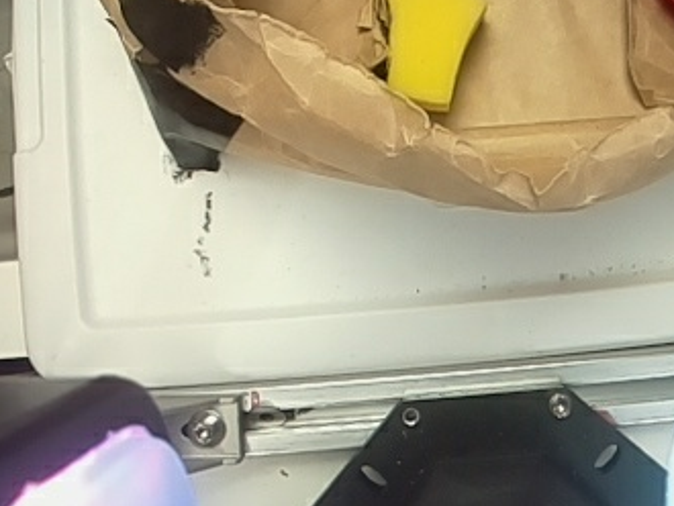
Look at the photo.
distance from the surface at column 621, row 396 to the surface at column 211, row 315?
A: 17 mm
B: 176 mm
C: 81 mm
D: 38 mm
B: 176 mm

What's the camera depth reading for the surface at column 47, row 170?
A: 537 mm
B: 172 mm
C: 304 mm
D: 98 mm
C: 304 mm

How much distance separates the camera from the surface at column 536, row 135?
A: 478 mm
B: 272 mm
C: 88 mm
D: 155 mm
B: 272 mm

Is the surface at column 211, row 315 less than 600 mm out from the lens?
A: Yes
B: No
A: Yes

Of the two, the surface at column 221, row 19 and the surface at column 150, row 343, which one is farther back?
A: the surface at column 221, row 19
B: the surface at column 150, row 343
B: the surface at column 150, row 343

Tell me the distance between the camera and the surface at column 621, row 396.
A: 573 mm
B: 1198 mm
C: 274 mm
D: 131 mm
C: 274 mm

